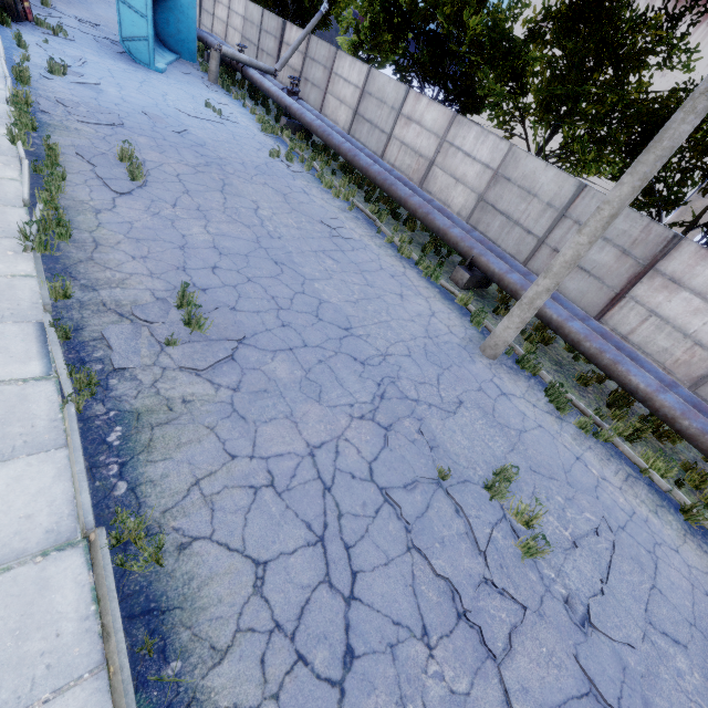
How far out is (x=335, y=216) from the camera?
11172 mm

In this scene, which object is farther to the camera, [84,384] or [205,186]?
[205,186]

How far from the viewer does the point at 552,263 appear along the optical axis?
7.03 metres

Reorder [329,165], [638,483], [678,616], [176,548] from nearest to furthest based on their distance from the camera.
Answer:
[176,548]
[678,616]
[638,483]
[329,165]

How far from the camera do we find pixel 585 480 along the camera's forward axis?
6453 millimetres

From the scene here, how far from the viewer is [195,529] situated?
139 inches

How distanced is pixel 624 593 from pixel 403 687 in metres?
3.71

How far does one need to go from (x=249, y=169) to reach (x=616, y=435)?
40.7ft

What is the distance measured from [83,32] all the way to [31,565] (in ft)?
75.6

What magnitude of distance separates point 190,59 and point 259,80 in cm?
573

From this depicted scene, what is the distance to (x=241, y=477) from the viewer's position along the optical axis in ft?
13.4

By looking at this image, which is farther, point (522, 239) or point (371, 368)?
point (522, 239)

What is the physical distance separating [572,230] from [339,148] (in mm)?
9126

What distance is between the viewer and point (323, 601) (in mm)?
3514

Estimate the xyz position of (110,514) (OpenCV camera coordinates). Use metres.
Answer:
(-2.32, 1.53, 3.36)

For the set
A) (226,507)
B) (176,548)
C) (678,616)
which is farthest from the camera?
(678,616)

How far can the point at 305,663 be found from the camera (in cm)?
312

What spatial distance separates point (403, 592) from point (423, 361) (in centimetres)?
428

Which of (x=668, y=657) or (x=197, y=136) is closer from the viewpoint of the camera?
(x=668, y=657)

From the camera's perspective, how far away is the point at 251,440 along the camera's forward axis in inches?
177

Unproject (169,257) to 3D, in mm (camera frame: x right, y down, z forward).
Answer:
(-3417, -1796, 6566)

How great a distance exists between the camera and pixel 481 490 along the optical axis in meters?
5.34

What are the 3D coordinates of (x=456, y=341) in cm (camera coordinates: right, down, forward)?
(243, -30, 840)
